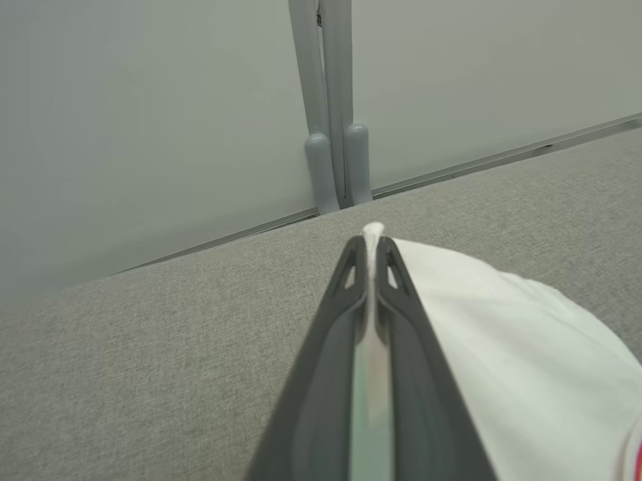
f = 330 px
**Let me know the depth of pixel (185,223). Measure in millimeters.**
About 540 mm

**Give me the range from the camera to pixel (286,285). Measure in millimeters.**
About 212 mm

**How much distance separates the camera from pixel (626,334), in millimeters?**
About 159 mm

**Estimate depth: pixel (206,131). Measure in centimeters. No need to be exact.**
About 43 cm

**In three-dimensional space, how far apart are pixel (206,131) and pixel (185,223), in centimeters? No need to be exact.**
About 17 cm

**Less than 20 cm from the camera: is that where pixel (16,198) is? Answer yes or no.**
No

